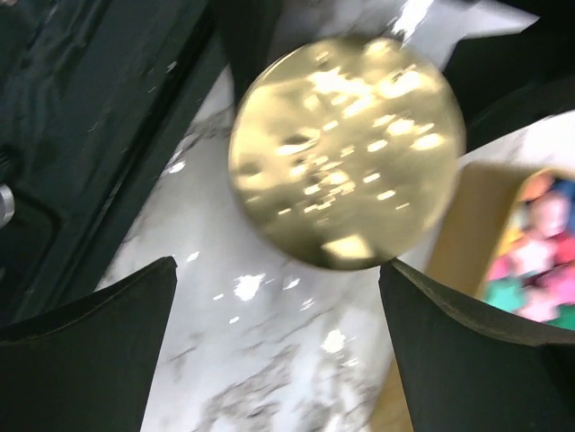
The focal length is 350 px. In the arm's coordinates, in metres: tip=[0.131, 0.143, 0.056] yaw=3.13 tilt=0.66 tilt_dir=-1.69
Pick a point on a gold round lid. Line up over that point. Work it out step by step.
Gold round lid: at (346, 148)
Where the gripper would land: (271, 234)
Error right in the image ≈ 0.023 m
Error up in the image ≈ 0.048 m
Image right, in the arm's axes = (cos(yaw), sin(yaw)) = (cos(3.13), sin(3.13)) = (-1.000, 0.012)
Image up, in the arm's axes = (-sin(yaw), cos(yaw)) = (-0.012, -1.000)
Move = error right × image right + error up × image up = 0.023 × (-1.000, 0.012) + 0.048 × (-0.012, -1.000) = (-0.024, -0.048) m
Target = tip + move = (0.131, 0.143) + (-0.024, -0.048) = (0.107, 0.095) m
Length of the move = √((-0.024)² + (-0.048)²) = 0.054 m
Lined up before moving (within 0.02 m)? 0.054 ≥ 0.02, so no
